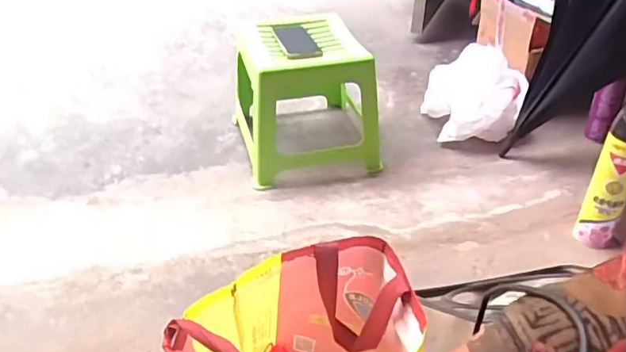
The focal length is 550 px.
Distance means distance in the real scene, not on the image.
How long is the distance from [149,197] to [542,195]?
2.726ft

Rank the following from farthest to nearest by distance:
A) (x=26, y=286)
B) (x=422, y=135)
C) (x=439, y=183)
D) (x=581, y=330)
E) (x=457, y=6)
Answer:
(x=457, y=6), (x=422, y=135), (x=439, y=183), (x=26, y=286), (x=581, y=330)

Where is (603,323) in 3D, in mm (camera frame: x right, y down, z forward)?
(159, 80, 301)

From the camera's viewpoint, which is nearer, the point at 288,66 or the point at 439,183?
the point at 288,66

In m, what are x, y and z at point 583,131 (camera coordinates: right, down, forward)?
(0.649, -0.108, 1.322)

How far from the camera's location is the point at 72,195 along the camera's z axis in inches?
48.01

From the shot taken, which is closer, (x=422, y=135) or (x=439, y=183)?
(x=439, y=183)

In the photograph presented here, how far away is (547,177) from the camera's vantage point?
1.182m

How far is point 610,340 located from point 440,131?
1.034 m

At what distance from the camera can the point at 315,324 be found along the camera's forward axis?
2.474ft

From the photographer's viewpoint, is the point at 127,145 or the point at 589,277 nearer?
the point at 589,277

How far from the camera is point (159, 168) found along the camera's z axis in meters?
1.301

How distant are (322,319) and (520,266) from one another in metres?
0.429

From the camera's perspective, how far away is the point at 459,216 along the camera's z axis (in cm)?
110.6

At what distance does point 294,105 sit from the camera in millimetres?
1406

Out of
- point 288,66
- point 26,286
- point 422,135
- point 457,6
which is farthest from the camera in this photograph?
point 457,6

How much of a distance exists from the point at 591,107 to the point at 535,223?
1.183 feet

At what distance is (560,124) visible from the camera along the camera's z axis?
4.235ft

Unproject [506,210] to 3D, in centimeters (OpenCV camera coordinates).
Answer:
(38.7, 6.9, 110.0)

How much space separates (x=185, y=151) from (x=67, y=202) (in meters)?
0.288

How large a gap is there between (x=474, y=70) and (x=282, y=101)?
47.2cm

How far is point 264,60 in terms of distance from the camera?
1138mm

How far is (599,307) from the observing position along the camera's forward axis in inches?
12.15
